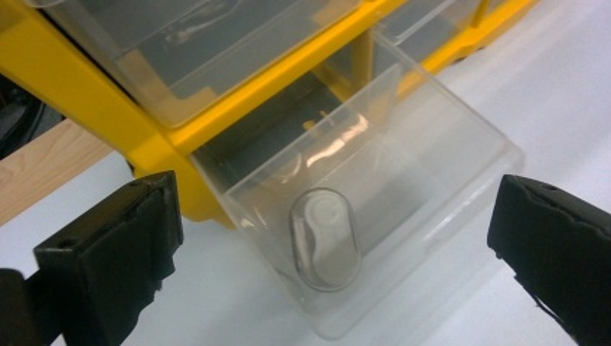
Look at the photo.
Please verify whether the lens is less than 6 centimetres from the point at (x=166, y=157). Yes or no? No
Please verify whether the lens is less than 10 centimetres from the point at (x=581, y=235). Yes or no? Yes
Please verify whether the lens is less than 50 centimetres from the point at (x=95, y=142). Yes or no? Yes
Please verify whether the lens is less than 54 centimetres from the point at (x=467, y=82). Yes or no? Yes
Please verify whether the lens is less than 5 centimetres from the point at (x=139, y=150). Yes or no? No
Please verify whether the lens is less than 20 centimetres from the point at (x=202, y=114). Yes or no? Yes
